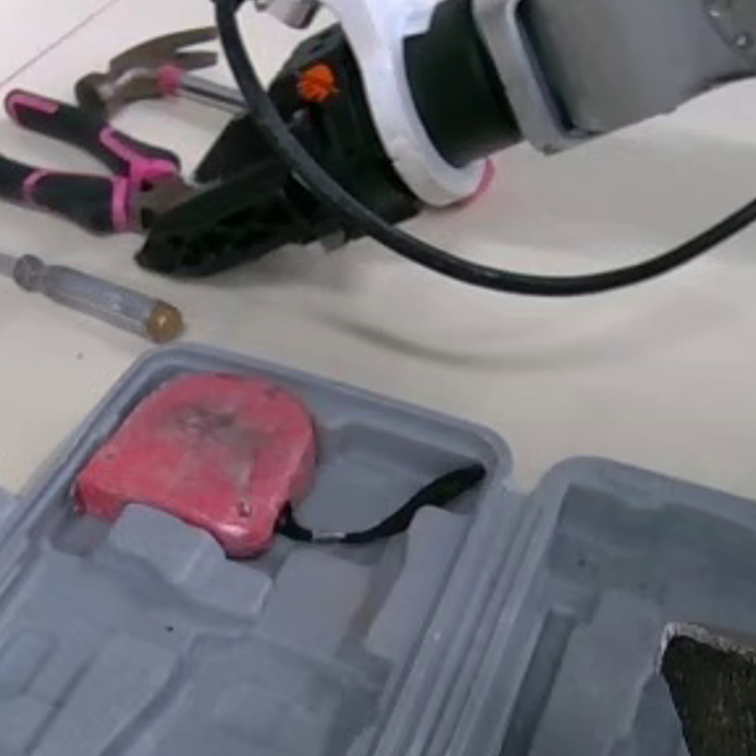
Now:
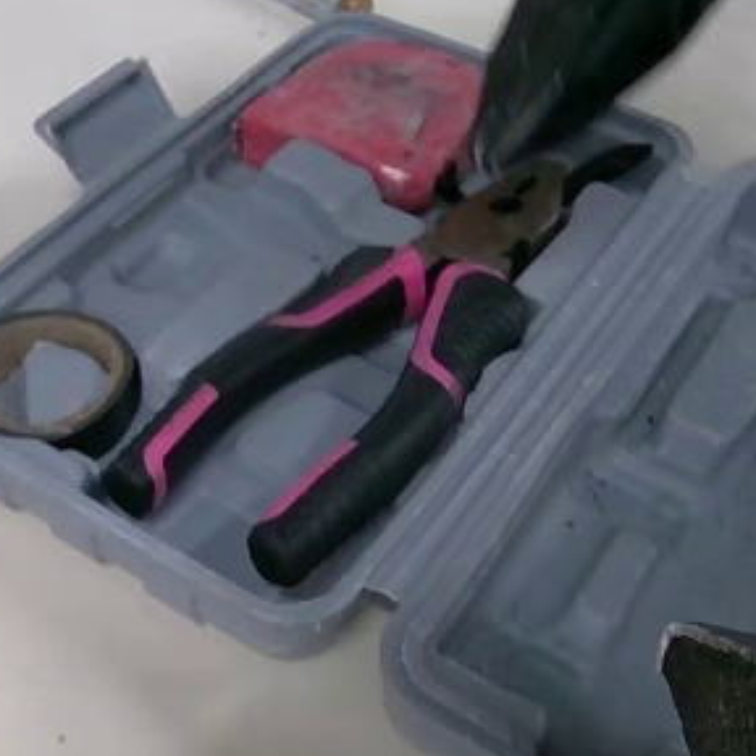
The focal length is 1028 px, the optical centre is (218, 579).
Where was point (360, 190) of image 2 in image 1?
[203, 552]
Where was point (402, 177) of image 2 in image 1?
[241, 531]
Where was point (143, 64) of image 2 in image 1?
out of view
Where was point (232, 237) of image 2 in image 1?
[86, 620]
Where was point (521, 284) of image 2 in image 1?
[369, 644]
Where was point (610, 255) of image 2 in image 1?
[447, 600]
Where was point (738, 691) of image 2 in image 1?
on the gripper
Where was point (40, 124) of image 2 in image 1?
out of view
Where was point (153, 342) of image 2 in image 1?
out of view
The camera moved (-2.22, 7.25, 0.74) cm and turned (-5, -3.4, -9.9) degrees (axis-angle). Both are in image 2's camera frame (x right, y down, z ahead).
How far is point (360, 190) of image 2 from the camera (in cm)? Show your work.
Same point in image 1: (203, 552)
Lens distortion: small
With the camera's turn undone = (203, 552) rotated by (5, 3.4, 9.9) degrees = (277, 465)
Disparity in y = 465 - 190 = 275 px
Pixels from centre = 465 - 579 = -114 px
Depth = (focal length · move down - pixels from centre · move ahead) / disparity = (1028 · 7.25 - (-114) · 0.74) / 275 = (7453 - (-84.36)) / 275 = 7537.36 / 275 = 27.4 cm
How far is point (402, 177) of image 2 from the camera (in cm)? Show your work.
Same point in image 1: (241, 531)
Lens distortion: small
With the camera's turn undone = (241, 531) rotated by (5, 3.4, 9.9) degrees = (318, 451)
Disparity in y = 451 - 177 = 274 px
Pixels from centre = 451 - 579 = -128 px
Depth = (focal length · move down - pixels from centre · move ahead) / disparity = (1028 · 7.25 - (-128) · 0.74) / 274 = (7453 - (-94.72)) / 274 = 7547.72 / 274 = 27.5 cm
